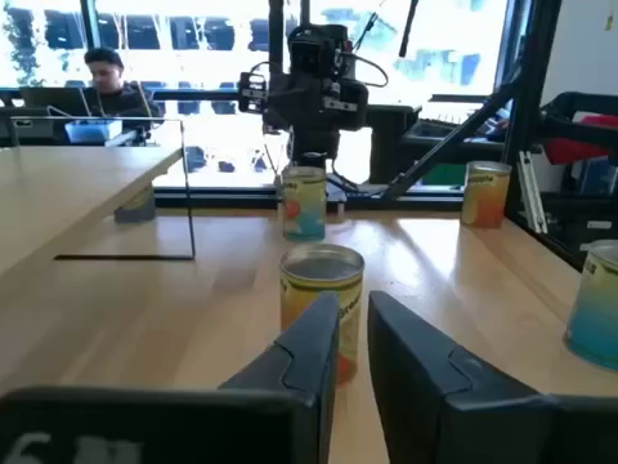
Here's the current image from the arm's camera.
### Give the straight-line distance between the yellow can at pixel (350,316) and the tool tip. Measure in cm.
20.9

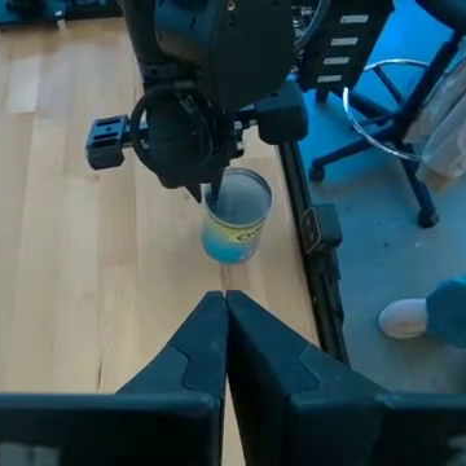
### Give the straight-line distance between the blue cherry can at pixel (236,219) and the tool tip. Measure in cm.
30.9

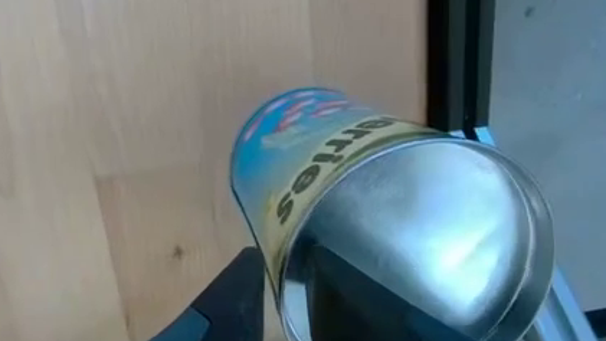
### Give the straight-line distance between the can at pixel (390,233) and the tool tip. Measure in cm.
2.9

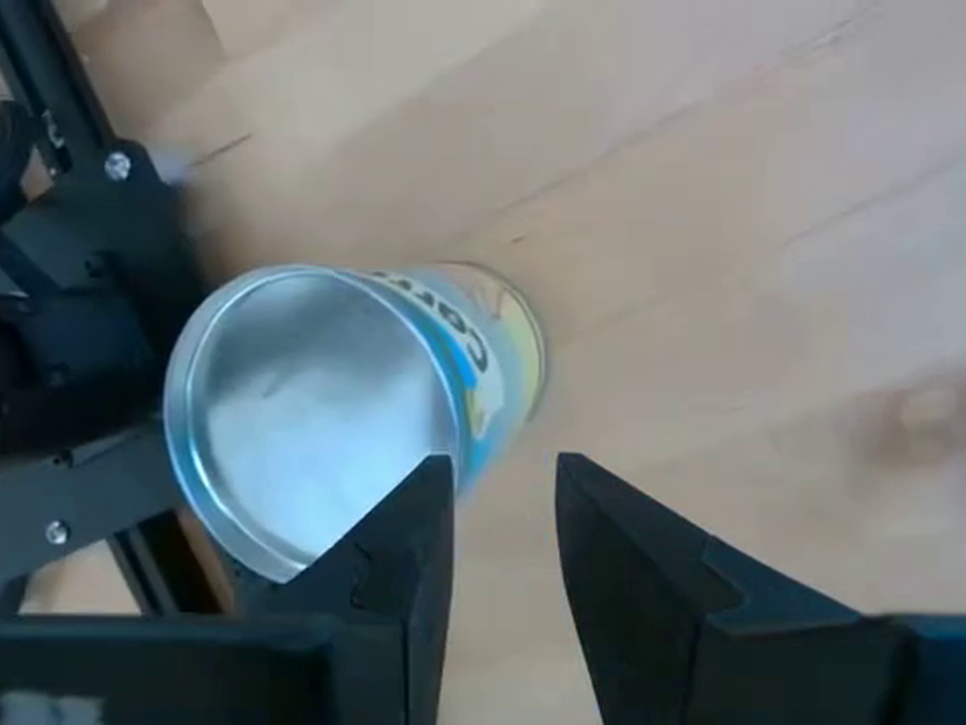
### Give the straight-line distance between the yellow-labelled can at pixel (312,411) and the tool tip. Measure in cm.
5.2

